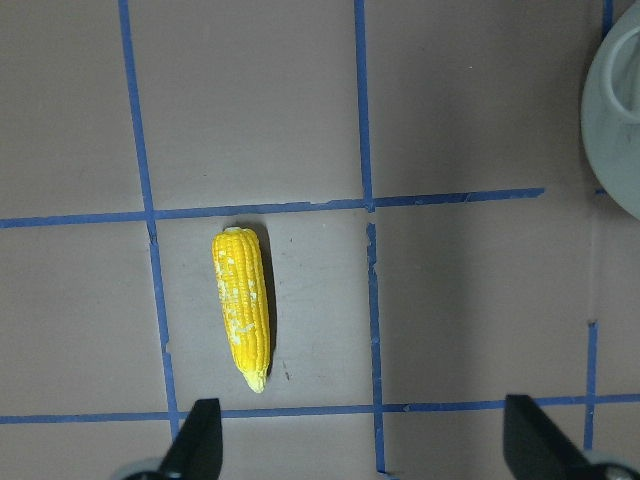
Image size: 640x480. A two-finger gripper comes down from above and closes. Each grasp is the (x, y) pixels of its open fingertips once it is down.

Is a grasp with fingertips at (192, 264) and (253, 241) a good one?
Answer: No

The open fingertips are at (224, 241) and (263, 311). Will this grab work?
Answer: No

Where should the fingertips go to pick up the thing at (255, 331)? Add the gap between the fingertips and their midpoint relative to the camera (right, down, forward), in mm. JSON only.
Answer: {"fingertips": [[219, 314], [278, 307]], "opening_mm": 66, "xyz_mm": [-80, 75, 502]}

